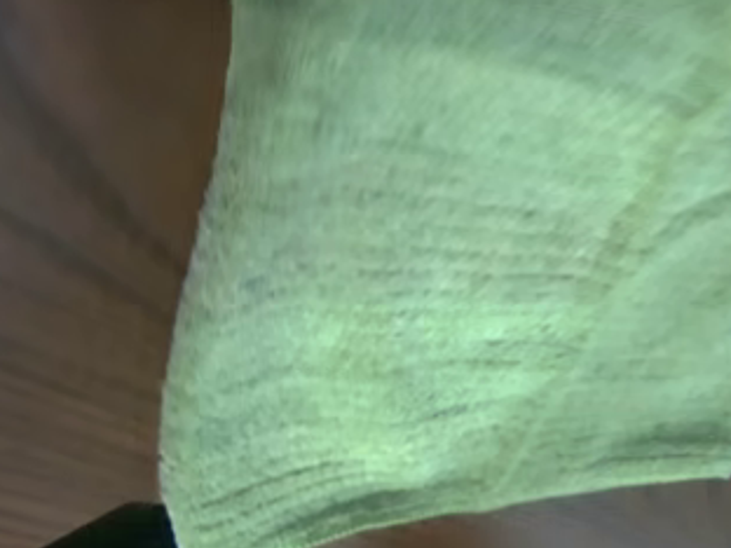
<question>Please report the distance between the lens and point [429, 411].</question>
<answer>about 27.0 cm</answer>
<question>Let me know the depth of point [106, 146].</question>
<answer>about 17.0 cm</answer>
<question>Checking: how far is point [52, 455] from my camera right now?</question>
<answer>about 21.8 cm</answer>
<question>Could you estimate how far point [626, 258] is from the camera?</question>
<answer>about 26.0 cm</answer>
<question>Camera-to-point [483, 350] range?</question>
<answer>about 26.1 cm</answer>
